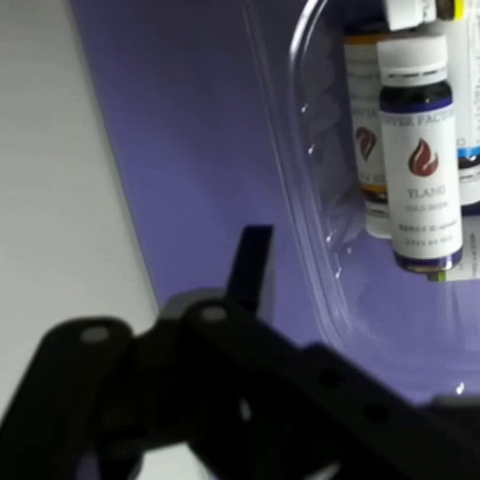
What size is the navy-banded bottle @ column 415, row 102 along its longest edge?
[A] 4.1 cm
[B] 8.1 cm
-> [B]
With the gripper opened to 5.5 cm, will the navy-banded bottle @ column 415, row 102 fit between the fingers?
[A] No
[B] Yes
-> [B]
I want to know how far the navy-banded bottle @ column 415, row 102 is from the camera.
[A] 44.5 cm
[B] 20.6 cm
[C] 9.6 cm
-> [B]
